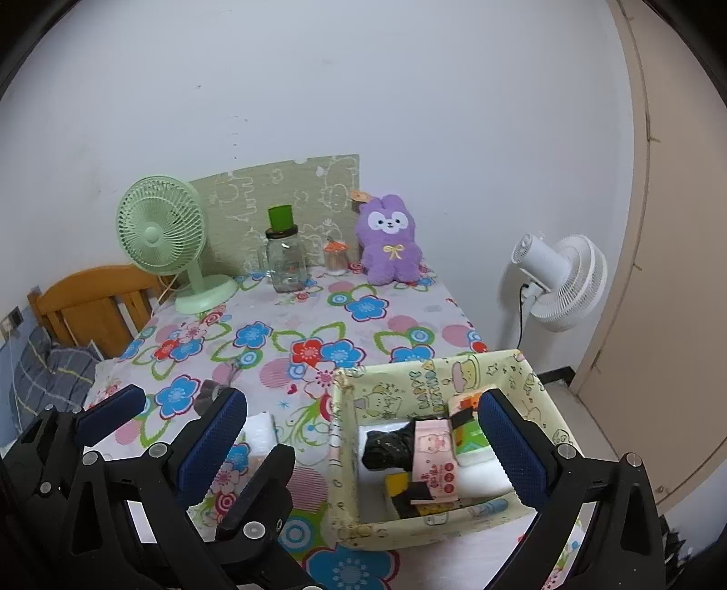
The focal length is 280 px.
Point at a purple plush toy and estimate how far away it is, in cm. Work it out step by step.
Pixel: (385, 228)
Endpoints: (362, 245), (414, 236)
Size in the image = sqrt((414 - 362)^2 + (245 - 236)^2) = 53 px
True size ≈ 11.8 cm
Depth = focal length * true size / size in the image = 280 * 11.8 / 53 = 62.3 cm
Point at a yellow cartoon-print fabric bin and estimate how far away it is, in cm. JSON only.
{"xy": [397, 392], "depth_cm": 27.0}
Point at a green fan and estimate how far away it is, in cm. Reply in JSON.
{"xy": [160, 216], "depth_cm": 40.1}
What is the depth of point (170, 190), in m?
0.393
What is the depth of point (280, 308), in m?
0.556
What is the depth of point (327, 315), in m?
0.524
